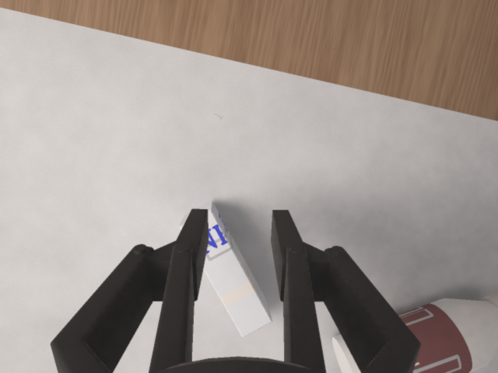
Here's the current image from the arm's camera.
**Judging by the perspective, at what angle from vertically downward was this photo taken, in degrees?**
8

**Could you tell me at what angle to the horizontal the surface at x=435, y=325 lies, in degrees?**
61

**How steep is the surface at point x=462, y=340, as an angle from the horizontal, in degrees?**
28

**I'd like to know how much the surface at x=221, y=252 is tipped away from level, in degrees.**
0

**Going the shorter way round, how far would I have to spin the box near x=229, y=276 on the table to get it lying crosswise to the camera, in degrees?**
63

